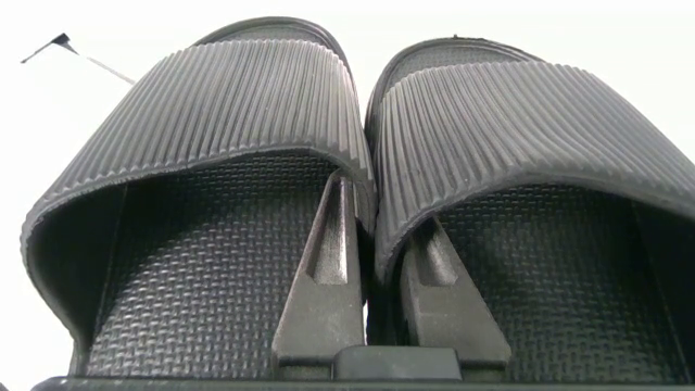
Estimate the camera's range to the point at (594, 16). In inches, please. 14.2in
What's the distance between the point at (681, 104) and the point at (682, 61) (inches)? 2.1in
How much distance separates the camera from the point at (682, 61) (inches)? 12.4in
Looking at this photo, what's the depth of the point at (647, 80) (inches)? 12.4in
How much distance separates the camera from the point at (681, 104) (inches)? 11.6in
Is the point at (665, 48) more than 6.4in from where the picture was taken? yep
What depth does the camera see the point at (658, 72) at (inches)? 12.5in
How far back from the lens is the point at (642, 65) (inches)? 12.7in
